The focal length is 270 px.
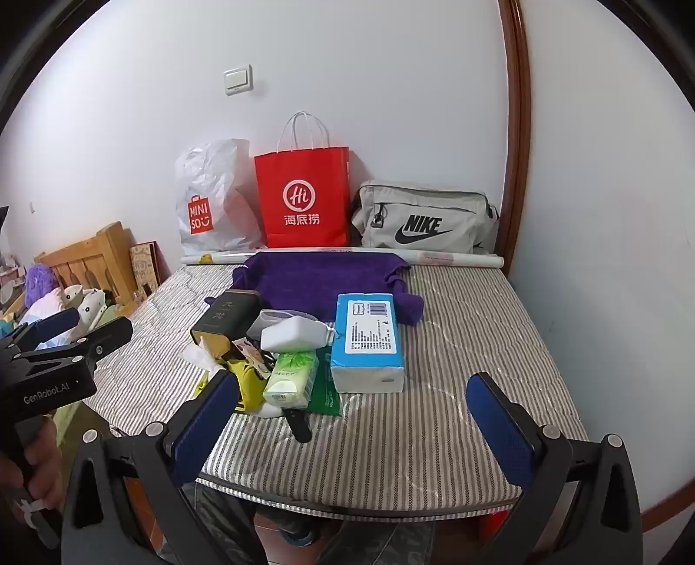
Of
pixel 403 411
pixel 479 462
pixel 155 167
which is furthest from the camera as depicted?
pixel 155 167

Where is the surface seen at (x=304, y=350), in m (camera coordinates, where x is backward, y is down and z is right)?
(-0.337, 0.072, -0.063)

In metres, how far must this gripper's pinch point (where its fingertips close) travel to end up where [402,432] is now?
0.214

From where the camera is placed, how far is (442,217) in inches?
24.08

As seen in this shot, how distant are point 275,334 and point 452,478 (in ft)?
0.906

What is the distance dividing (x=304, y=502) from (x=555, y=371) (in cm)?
41.8

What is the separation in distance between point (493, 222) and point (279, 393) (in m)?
0.736

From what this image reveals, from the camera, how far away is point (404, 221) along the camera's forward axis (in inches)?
24.56

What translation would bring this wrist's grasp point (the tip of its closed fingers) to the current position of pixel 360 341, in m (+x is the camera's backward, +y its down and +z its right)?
(-0.210, 0.024, 0.008)

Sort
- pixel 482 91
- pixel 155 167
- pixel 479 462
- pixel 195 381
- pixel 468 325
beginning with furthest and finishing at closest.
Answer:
1. pixel 155 167
2. pixel 482 91
3. pixel 468 325
4. pixel 195 381
5. pixel 479 462

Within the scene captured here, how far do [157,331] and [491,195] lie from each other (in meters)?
0.955

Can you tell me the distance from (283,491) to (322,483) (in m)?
0.044

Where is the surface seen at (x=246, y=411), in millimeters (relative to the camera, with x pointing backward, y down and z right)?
(-297, 148, -136)

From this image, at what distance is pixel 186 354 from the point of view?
0.328 meters

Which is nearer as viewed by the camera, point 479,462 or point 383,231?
point 479,462

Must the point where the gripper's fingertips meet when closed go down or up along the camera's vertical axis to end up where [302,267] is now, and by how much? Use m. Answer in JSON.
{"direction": "up", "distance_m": 0.102}

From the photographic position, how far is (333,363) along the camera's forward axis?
0.310 metres

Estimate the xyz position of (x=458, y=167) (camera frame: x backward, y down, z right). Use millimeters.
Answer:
(-669, -369, 304)

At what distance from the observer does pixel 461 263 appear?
618 millimetres

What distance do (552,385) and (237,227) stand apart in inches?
30.54

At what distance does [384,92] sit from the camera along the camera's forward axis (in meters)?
0.568

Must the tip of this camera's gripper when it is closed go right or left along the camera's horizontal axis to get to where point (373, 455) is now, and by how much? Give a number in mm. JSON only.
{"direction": "right", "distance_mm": 23}

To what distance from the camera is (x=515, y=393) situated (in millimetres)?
316

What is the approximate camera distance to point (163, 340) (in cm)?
41.8

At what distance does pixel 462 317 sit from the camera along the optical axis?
0.467 m

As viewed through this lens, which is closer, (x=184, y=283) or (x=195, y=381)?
(x=195, y=381)

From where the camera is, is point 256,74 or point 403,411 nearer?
point 403,411
